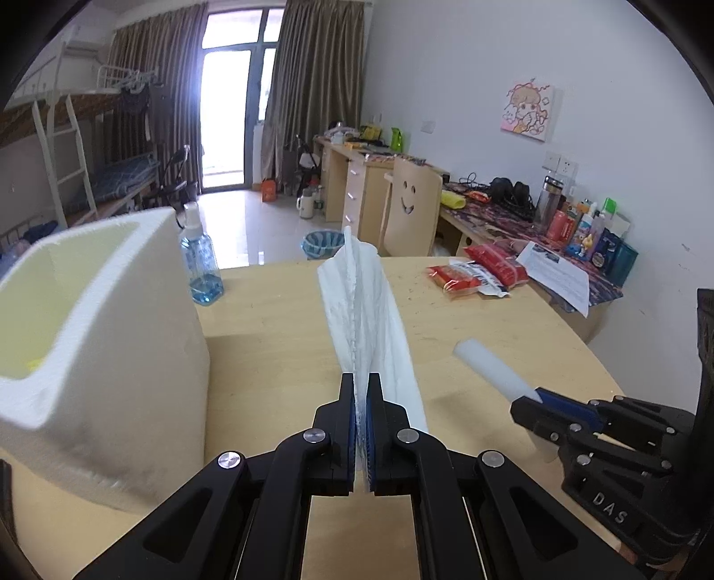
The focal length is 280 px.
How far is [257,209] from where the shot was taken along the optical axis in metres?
2.52

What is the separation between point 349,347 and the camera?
0.435 feet

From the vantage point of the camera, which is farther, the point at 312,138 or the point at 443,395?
the point at 312,138

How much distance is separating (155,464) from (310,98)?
3417mm

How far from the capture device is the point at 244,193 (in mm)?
2893

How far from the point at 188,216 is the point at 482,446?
36.9 cm

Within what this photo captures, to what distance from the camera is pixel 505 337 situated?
0.33 meters

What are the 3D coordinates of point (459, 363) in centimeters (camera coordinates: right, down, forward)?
(11.0, 5.8, 28.1)

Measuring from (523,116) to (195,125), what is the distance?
3.22m

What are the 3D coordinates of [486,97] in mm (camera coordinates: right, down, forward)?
(674, -1126, 1003)

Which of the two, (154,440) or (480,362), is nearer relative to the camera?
(154,440)

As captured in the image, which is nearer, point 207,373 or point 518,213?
point 207,373

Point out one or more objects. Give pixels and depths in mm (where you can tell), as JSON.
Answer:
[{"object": "blue spray bottle", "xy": [200, 263], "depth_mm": 274}, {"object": "round wooden table", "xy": [277, 357], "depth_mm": 258}, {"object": "cluttered desk", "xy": [536, 219], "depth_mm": 783}, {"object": "printed sheet", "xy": [558, 272], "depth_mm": 528}, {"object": "white paper towel", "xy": [364, 308]}, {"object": "foam box", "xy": [89, 321]}]

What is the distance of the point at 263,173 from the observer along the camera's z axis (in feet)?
9.36

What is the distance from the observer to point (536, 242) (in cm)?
67.6

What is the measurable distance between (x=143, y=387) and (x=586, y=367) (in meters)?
0.49

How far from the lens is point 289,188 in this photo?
2816 mm

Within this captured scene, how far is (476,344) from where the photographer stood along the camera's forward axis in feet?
0.56
